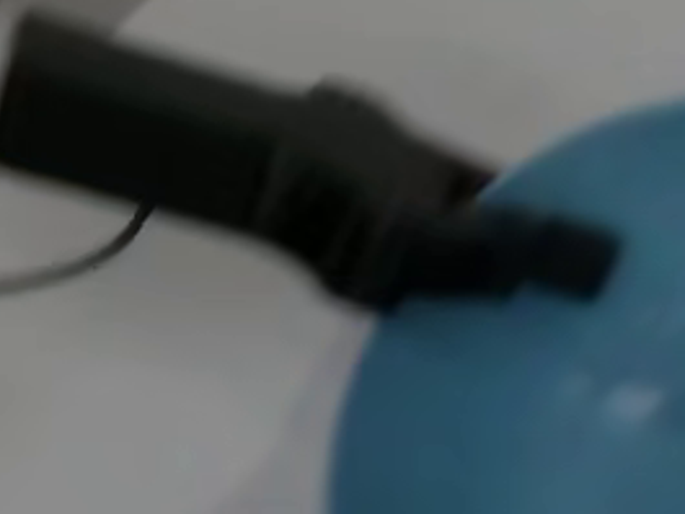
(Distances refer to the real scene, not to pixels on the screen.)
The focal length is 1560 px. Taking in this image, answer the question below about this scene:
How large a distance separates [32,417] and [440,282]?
0.831 feet

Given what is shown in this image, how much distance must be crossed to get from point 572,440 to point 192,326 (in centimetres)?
19.9

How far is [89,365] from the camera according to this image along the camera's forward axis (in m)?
0.614

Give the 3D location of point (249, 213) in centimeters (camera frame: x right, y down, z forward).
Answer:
(-2.3, -1.1, 40.0)

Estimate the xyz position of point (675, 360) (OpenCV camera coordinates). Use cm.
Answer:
(9.3, 2.9, 43.0)

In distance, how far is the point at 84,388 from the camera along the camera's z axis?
60.9cm

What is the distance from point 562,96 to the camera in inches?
21.98

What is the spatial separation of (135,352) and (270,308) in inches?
2.43

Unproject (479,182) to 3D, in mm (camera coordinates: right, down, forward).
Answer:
(37, -21, 427)

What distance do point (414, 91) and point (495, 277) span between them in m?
0.206

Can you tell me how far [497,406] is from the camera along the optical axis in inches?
17.37

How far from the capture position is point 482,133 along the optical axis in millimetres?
570

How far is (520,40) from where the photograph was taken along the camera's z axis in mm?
594

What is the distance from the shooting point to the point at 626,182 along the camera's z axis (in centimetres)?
42.9

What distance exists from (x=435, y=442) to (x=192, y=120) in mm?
115

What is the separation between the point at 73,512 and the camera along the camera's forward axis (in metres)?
0.566

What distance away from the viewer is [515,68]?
1.912ft
